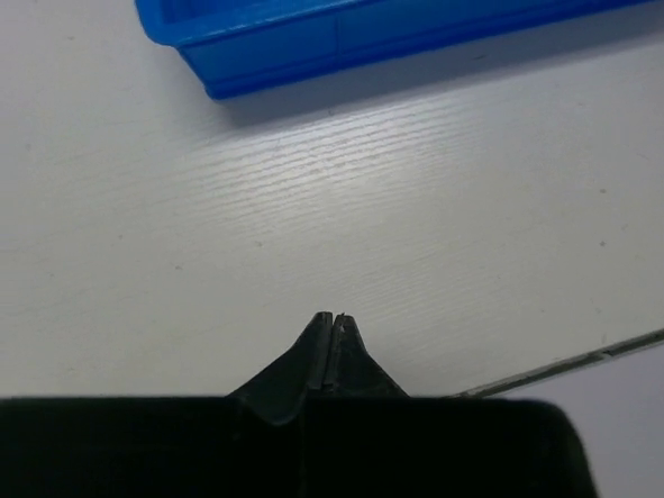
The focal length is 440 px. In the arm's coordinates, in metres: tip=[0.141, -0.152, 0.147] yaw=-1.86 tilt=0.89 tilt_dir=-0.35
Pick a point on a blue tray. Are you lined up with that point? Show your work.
Blue tray: pixel (337, 38)
Going straight down, the gripper lands at: (330, 300)
Offset right in the picture ≈ 0.004 m
Offset up in the picture ≈ 0.147 m
Picture right, in the arm's axes = (cos(yaw), sin(yaw)) = (cos(-1.86), sin(-1.86)) = (-0.285, -0.958)
Picture up, in the arm's axes = (-sin(yaw), cos(yaw)) = (0.958, -0.285)
Move = offset right × picture right + offset up × picture up = 0.004 × (-0.285, -0.958) + 0.147 × (0.958, -0.285) = (0.140, -0.046) m
Target = tip + move = (0.141, -0.152) + (0.140, -0.046) = (0.281, -0.198) m
Length of the move = √(0.140² + (-0.046)²) = 0.147 m
Lined up (within 0.02 m)? 0.147 ≥ 0.02, so no
